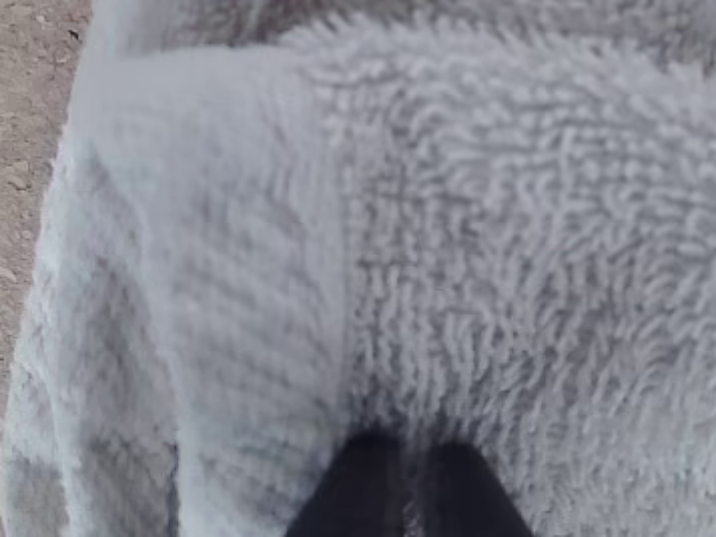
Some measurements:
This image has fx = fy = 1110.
- Estimate the camera's range to the towel @ column 578, row 211.
- 3.8 inches
- Is the point at column 512, row 521 at a shallower depth than the point at column 376, row 271?
- Yes
- The point at column 520, row 1 — depth?
- 4.0 inches
- Say whether the point at column 714, row 173 is located less than 6 inches from the camera that shot this.
- Yes
- Give me the direct distance from the towel @ column 578, row 211 to the point at column 512, row 521.
- 1.3 inches
